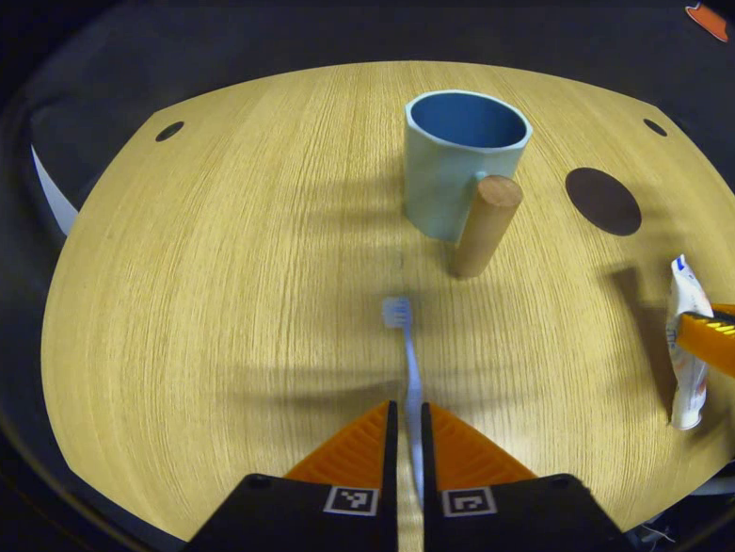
deeper object, the spot at pixel [209, 81] vs the spot at pixel [365, 478]	The spot at pixel [209, 81].
the spot at pixel [534, 181] depth beyond the spot at pixel [299, 474]	15.5 cm.
the spot at pixel [299, 474] / the spot at pixel [365, 478] distance	2.1 cm.
